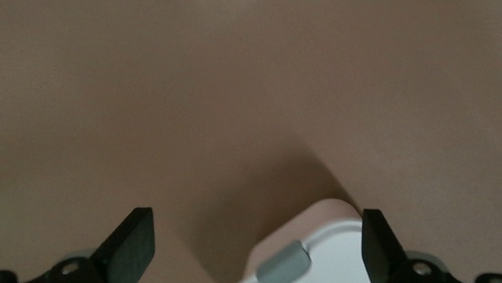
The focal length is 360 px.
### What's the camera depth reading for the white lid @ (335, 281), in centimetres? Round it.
~41cm

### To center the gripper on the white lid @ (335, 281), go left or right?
right

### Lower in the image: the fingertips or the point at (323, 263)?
the point at (323, 263)

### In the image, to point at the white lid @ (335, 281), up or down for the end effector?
down

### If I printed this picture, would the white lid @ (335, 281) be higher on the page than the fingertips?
no

